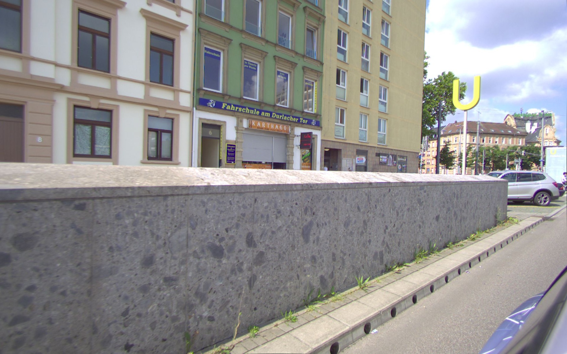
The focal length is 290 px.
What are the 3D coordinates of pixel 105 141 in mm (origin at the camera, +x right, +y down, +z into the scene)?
(-7027, -1257, 11818)

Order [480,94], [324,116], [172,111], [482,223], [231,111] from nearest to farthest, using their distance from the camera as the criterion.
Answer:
1. [482,223]
2. [480,94]
3. [172,111]
4. [231,111]
5. [324,116]

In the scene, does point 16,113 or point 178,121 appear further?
point 178,121

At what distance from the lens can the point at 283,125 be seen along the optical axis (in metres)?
17.4

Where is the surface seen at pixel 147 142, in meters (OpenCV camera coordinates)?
(-5.77, -1.29, 12.82)

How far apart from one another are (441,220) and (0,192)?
232 inches

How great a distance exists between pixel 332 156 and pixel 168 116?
13.1 m

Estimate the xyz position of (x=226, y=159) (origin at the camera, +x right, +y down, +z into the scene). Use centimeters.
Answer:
(-273, -69, 1518)

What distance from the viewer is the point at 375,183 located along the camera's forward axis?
386cm

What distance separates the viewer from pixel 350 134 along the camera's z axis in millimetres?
21930

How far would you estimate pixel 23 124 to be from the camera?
33.1 feet

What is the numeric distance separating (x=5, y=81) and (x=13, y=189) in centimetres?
1131

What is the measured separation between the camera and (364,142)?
23156 mm

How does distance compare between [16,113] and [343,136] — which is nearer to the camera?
[16,113]

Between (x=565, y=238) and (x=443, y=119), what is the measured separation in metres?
44.5

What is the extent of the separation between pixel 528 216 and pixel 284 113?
40.5 ft

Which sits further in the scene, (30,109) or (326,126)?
(326,126)

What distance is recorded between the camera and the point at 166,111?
13106mm

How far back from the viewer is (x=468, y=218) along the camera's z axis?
20.9 ft

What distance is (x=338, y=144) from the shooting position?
21158 millimetres

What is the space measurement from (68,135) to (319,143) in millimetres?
13894

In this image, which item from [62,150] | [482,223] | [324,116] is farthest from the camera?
[324,116]

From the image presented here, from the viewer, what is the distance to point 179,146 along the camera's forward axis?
13611mm
